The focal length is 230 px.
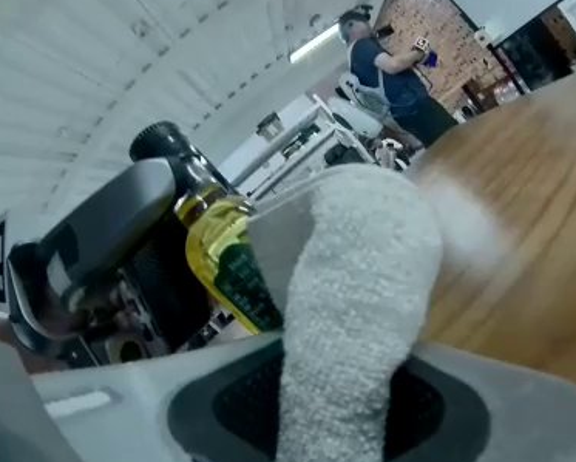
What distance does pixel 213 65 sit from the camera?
251.6 cm

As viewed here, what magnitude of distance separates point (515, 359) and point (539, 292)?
0.140 feet

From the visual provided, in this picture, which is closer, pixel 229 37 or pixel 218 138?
pixel 229 37

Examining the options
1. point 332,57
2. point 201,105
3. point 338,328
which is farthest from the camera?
point 332,57

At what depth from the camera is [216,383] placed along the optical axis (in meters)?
0.081

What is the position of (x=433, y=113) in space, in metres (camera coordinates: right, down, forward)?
(0.771, -0.643, 1.012)

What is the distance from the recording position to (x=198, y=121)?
3406mm

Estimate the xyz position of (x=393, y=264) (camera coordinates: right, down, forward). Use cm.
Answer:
(3.1, 1.1, 6.5)

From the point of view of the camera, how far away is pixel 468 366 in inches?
2.41

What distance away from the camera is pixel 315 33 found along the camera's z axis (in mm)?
3072

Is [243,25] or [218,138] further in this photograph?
[218,138]

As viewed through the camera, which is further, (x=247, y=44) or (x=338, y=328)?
(x=247, y=44)

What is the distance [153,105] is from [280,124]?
176.4cm

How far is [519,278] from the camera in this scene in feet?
0.333

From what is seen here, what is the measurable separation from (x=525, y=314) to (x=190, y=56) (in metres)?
3.092

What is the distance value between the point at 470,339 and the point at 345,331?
0.103 m

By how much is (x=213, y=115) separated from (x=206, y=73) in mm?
953

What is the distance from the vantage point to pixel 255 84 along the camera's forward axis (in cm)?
344.2

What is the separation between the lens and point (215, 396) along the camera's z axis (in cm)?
8.0

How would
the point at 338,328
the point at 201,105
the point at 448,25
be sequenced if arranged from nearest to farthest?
the point at 338,328 → the point at 448,25 → the point at 201,105

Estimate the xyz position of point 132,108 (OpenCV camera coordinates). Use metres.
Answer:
(-1.784, -1.291, 2.242)

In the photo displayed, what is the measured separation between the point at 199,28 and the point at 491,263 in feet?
9.496

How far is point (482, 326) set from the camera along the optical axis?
0.345ft
